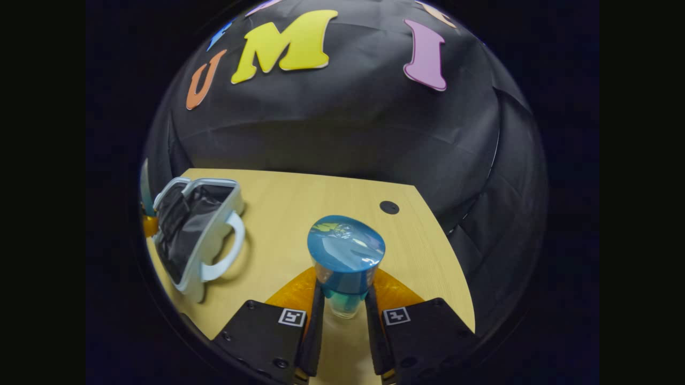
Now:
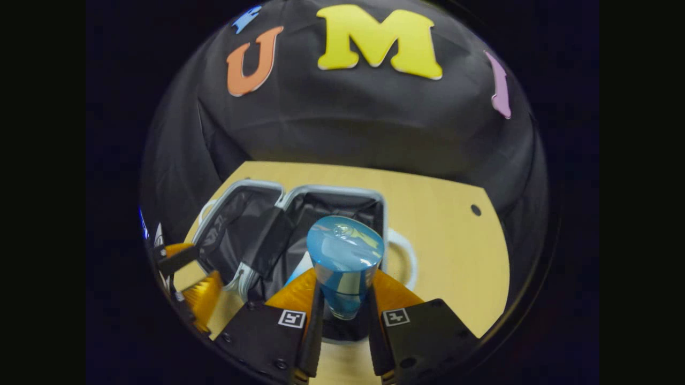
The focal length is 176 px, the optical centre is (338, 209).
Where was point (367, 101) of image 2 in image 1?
[257, 102]
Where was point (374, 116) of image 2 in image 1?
[262, 116]
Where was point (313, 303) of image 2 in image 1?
on the gripper
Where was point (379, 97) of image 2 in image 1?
[267, 97]
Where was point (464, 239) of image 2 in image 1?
hidden
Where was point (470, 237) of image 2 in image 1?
hidden
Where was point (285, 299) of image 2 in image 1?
on the gripper
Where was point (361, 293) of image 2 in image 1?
on the gripper
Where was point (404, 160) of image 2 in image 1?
[294, 158]
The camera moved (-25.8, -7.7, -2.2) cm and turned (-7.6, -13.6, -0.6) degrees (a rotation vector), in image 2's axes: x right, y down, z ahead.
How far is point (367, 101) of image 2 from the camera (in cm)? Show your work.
In image 1: (257, 102)
Lens distortion: too large to triangulate
Estimated depth ≈ 45.9 cm
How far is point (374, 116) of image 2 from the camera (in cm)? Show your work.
In image 1: (262, 116)
Lens distortion: too large to triangulate
Estimated depth ≈ 49.6 cm
